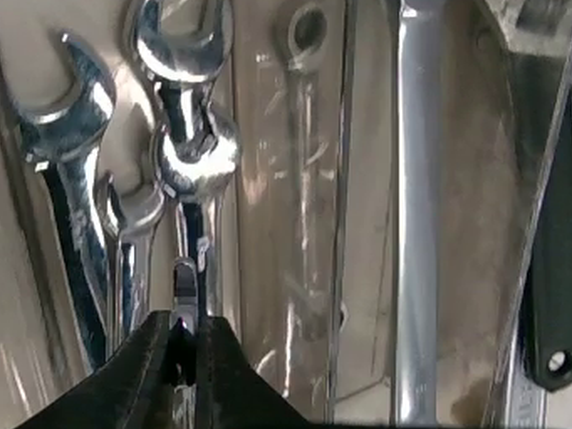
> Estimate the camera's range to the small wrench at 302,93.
218 mm
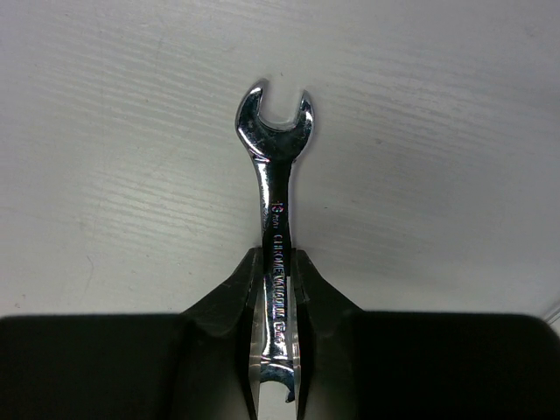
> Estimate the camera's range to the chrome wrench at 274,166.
130 mm
